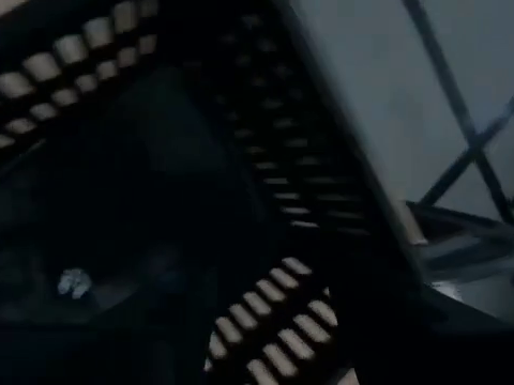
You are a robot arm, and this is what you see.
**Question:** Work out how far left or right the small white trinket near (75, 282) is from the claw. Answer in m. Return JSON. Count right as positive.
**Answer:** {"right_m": -0.064}

